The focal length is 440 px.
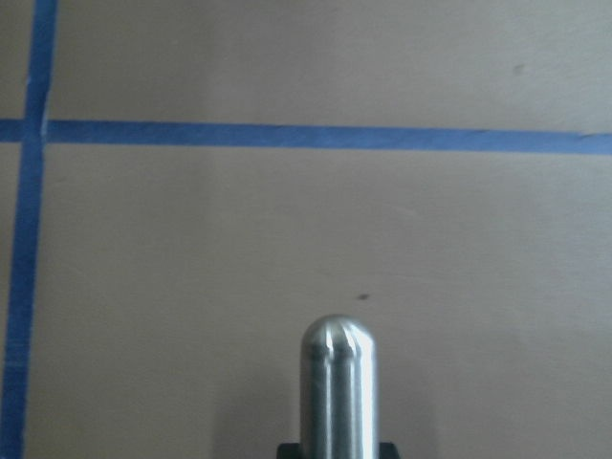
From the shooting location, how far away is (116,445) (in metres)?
0.170

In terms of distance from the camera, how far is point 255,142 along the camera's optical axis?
18.5 centimetres

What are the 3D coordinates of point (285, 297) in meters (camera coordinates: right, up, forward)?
(-0.008, -0.027, 0.179)

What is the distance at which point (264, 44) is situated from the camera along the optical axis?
189mm

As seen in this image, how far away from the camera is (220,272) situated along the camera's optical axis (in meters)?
0.179

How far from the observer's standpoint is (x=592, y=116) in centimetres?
19.6

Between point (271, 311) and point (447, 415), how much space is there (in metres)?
0.083

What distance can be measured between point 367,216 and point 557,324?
9.2cm

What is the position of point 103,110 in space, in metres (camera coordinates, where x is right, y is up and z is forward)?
(-0.083, 0.050, 0.182)

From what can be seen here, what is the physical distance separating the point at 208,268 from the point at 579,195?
16.1 centimetres

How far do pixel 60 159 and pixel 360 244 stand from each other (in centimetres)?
12.7

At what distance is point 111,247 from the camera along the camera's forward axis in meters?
0.177

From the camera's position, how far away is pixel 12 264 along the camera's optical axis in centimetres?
17.4

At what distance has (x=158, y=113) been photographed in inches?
7.23

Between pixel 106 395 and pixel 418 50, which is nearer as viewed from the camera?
pixel 106 395

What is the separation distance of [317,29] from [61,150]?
0.387 ft

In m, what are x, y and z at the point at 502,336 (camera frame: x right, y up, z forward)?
(0.081, -0.043, 0.184)

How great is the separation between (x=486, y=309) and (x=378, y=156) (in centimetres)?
7.8

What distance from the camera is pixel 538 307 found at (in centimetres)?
18.6

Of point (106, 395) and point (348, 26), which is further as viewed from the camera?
point (348, 26)
